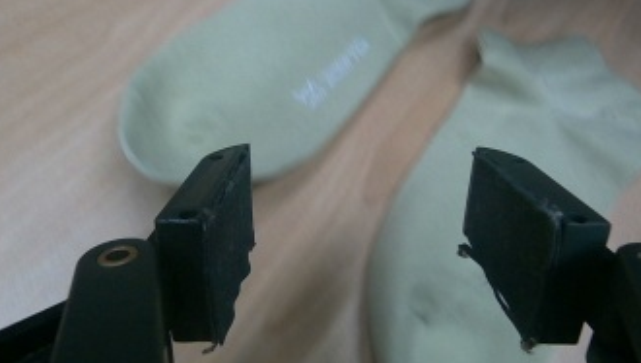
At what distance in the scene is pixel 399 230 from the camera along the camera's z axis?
16.1cm

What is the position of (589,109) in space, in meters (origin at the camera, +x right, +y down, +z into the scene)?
(0.125, -0.033, 0.193)

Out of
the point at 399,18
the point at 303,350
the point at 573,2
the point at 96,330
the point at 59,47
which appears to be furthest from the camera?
the point at 573,2

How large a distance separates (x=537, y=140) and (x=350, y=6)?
10.8 centimetres

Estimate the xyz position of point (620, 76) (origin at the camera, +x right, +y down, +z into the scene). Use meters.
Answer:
(0.152, -0.053, 0.208)

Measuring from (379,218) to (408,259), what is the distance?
0.061ft

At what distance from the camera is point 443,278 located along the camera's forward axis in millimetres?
156

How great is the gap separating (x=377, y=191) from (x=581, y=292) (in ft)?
0.318

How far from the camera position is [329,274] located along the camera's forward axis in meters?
0.151

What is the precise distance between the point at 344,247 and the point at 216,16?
120 mm

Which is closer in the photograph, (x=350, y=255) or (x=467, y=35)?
(x=350, y=255)

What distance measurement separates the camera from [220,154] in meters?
0.099

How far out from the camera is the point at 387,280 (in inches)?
6.02

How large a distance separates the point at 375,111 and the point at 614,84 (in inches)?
4.90

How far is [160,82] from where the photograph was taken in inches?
6.79

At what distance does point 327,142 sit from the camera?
0.565 feet

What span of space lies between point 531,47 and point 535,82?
30 millimetres

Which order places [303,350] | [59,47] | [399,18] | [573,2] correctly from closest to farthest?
[303,350] → [59,47] → [399,18] → [573,2]

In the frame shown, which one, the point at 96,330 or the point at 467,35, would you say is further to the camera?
the point at 467,35

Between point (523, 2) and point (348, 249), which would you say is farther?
point (523, 2)

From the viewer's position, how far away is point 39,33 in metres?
0.173

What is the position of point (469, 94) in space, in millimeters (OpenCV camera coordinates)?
(69, -40, 192)

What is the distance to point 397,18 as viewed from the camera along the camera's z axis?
0.205 meters
